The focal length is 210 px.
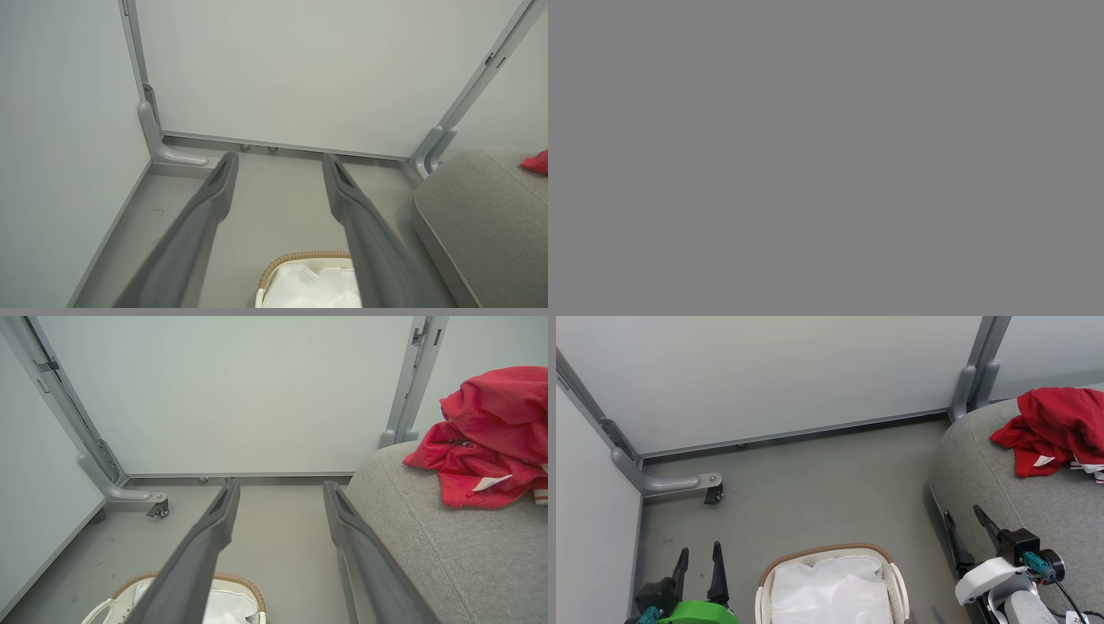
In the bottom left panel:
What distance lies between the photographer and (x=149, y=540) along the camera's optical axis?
66.2 centimetres

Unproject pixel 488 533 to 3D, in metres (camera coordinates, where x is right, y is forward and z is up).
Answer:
(0.227, 0.210, -0.067)

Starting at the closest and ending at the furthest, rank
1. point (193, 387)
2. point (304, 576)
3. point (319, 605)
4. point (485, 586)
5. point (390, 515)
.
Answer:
point (485, 586) < point (390, 515) < point (319, 605) < point (304, 576) < point (193, 387)

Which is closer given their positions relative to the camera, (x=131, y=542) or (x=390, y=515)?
(x=390, y=515)

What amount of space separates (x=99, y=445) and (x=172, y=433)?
10.73 inches

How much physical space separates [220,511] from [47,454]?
2.378 ft

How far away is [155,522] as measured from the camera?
0.72 meters

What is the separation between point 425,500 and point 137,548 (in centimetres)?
75.5

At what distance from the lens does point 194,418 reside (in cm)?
66.0

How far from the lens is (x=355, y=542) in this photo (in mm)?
72

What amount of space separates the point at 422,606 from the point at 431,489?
0.28 metres

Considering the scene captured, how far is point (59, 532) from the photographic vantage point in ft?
1.80

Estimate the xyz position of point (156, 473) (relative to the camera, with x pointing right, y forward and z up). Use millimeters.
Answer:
(-458, 807, -13)

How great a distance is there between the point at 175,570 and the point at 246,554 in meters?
0.58

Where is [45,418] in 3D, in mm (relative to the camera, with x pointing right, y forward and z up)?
(-600, 516, 135)

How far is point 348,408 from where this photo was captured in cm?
61.2

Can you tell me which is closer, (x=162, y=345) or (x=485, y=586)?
(x=485, y=586)

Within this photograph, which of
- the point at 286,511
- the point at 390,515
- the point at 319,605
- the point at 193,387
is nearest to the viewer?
the point at 390,515

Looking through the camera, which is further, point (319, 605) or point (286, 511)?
point (286, 511)

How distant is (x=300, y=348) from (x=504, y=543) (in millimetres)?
535

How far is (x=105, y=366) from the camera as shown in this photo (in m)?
0.58

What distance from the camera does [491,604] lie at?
0.556ft

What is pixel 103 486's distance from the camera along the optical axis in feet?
2.22
